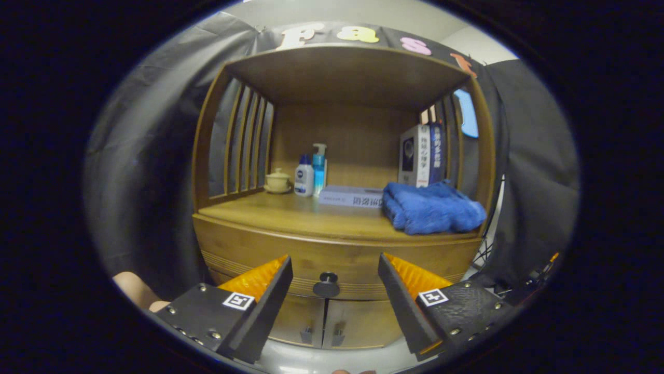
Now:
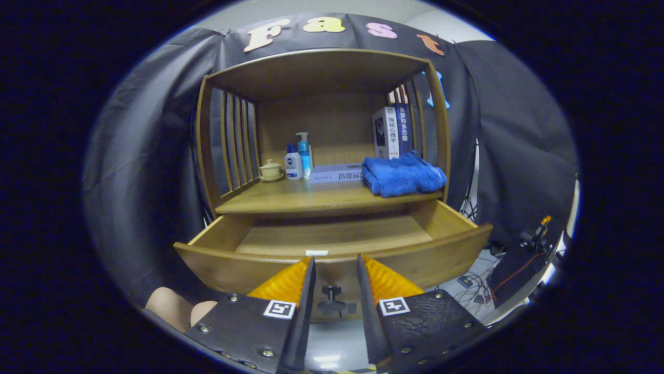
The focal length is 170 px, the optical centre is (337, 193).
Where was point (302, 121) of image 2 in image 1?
[322, 132]
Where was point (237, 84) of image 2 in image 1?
[259, 77]
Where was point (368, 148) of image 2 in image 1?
[391, 173]
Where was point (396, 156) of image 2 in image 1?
[425, 184]
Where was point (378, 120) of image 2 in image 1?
[407, 140]
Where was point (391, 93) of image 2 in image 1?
[424, 112]
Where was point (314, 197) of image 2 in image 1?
[320, 220]
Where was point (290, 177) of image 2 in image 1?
[298, 193]
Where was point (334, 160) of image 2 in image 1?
[350, 181]
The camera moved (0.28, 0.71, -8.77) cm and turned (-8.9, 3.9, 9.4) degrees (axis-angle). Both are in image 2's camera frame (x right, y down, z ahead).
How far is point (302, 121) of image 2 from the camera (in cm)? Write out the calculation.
Same point in image 1: (322, 132)
Lens distortion: too large to triangulate
Estimated depth ≈ 60.0 cm
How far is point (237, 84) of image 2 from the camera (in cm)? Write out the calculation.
Same point in image 1: (259, 77)
Lens distortion: too large to triangulate
Estimated depth ≈ 32.9 cm
